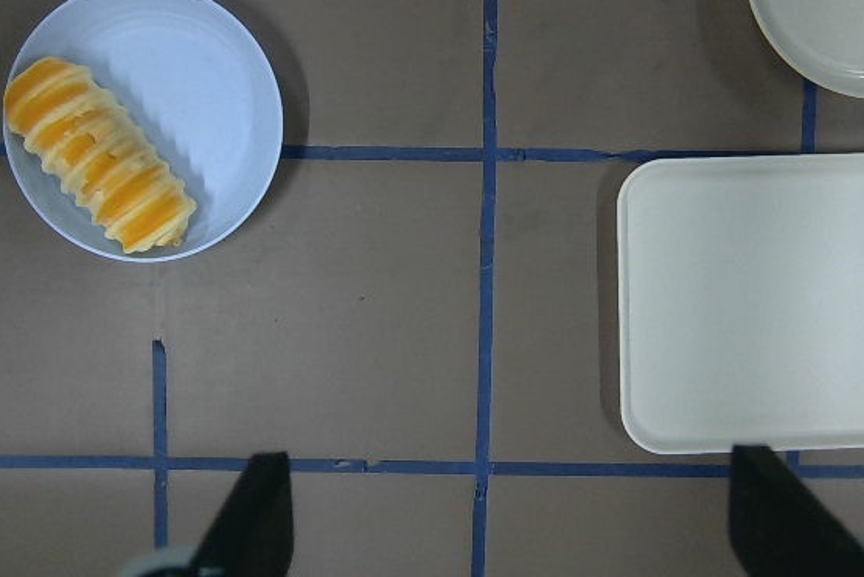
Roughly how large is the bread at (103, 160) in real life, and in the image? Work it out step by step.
Physical span ~ 15.6 cm
Opposite edges: (25, 71), (175, 243)
Span in pixels = sqrt((175 - 25)**2 + (243 - 71)**2) = 228 px
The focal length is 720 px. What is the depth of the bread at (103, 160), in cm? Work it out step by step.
Distance from the camera = focal length * physical span / span in pixels = 720 * 15.6 / 228 = 49.3 cm
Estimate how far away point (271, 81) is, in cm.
51.3
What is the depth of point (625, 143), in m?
0.54
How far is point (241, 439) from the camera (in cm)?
54.8
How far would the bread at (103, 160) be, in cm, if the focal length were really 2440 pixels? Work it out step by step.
Distance from the camera = focal length * physical span / span in pixels = 2440 * 15.6 / 228 = 166.9 cm
